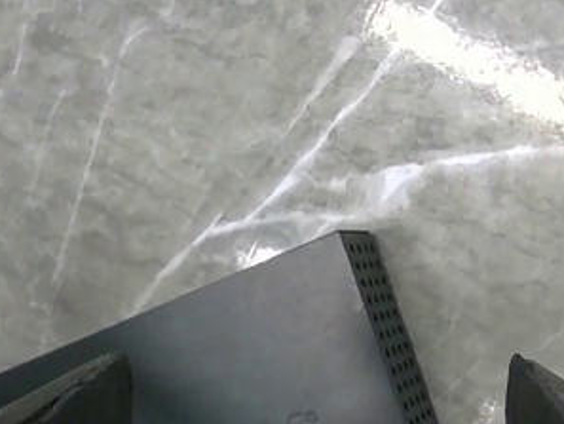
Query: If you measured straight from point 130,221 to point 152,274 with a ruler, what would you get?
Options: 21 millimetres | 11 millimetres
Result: 21 millimetres
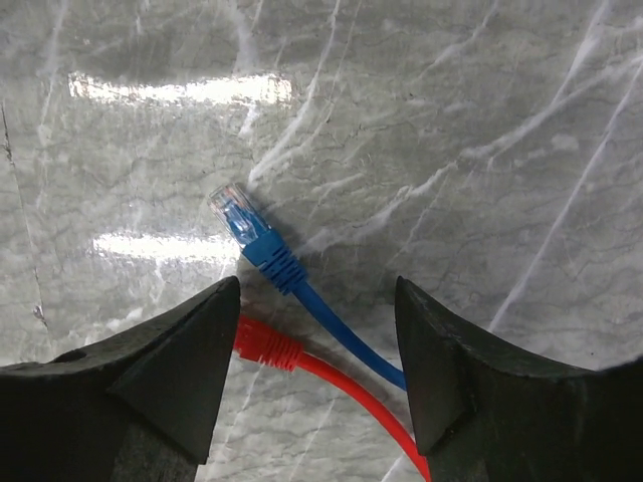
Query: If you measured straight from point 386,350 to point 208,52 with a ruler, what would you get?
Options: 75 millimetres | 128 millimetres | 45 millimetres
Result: 128 millimetres
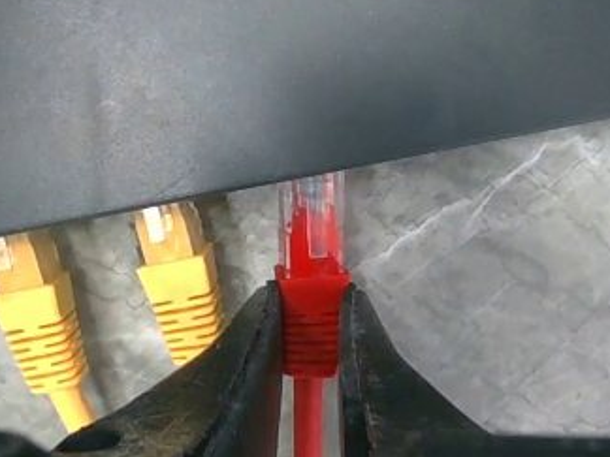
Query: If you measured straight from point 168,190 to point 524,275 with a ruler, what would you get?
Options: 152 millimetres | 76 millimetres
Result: 76 millimetres
